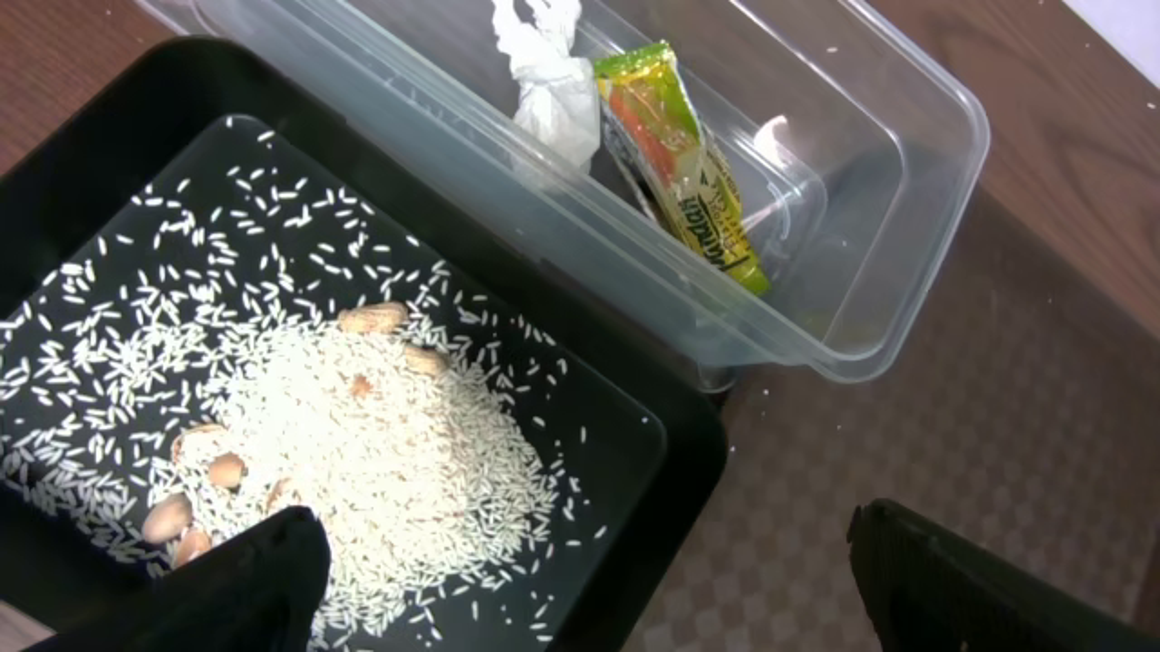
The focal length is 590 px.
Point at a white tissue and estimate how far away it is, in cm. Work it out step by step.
Pixel: (557, 115)
Edge pixels: (520, 90), (592, 76)
Span in the image = √((592 − 520)² + (90 − 76)²) = 73 px
Actual span ≈ 3.3 cm
Depth = focal length × actual span / span in the image = 590 × 3.3 / 73 = 26.7 cm
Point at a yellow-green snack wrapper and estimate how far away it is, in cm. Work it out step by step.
Pixel: (675, 156)
Edge pixels: (652, 190), (722, 156)
Span in the image = √((722 − 652)² + (190 − 156)²) = 78 px
Actual span ≈ 3.8 cm
Depth = focal length × actual span / span in the image = 590 × 3.8 / 78 = 28.7 cm
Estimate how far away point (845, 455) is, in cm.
30.4
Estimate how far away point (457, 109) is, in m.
0.177
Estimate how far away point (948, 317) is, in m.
0.338
